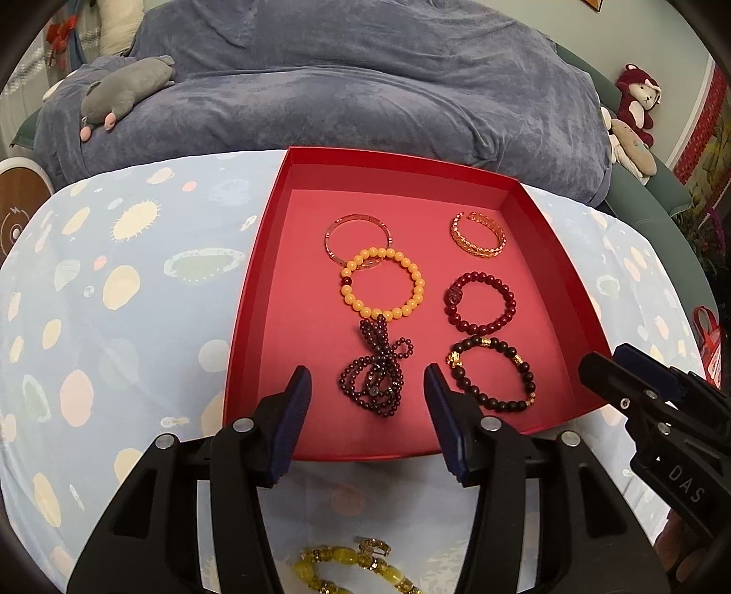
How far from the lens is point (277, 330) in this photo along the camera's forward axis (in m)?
0.177

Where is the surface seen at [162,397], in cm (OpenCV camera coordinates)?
(-13.1, 6.5, 13.8)

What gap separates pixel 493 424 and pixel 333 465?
3.97 inches

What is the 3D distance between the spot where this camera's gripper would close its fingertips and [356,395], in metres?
0.035

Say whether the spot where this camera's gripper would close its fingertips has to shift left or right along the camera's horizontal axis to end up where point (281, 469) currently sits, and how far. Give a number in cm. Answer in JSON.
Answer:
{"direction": "left", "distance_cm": 2.5}

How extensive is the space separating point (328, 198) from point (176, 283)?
16.0 centimetres

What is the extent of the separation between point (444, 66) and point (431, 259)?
1.040 m

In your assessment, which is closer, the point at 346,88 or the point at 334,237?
the point at 334,237

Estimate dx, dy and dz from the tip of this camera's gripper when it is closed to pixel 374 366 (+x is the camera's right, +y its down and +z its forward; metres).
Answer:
(0.006, 0.008, 0.039)

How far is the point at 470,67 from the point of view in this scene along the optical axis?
0.777 m

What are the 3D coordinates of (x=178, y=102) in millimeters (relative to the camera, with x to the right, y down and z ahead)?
(-552, -574, 539)

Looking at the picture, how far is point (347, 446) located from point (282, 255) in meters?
0.146

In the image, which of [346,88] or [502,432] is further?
[346,88]

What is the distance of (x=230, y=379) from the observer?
109 millimetres

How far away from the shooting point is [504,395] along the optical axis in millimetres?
170

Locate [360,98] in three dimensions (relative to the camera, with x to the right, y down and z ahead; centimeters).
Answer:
(-1.4, -52.6, 61.1)

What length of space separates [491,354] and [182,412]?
0.700ft

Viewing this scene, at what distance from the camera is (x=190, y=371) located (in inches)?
5.98

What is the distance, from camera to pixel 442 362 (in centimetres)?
18.0

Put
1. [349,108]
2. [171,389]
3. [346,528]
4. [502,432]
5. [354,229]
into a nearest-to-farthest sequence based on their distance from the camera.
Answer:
[502,432], [346,528], [171,389], [354,229], [349,108]

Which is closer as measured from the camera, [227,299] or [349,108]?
[227,299]

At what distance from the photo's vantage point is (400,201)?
27.1 cm

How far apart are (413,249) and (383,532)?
0.212 metres

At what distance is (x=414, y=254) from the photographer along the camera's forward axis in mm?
232

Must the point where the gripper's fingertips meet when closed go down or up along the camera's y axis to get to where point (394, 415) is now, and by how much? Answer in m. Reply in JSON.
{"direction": "down", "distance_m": 0.036}

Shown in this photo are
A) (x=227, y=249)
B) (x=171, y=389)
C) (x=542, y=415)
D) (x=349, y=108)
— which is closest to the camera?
(x=171, y=389)

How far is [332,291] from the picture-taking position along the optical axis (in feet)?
0.657
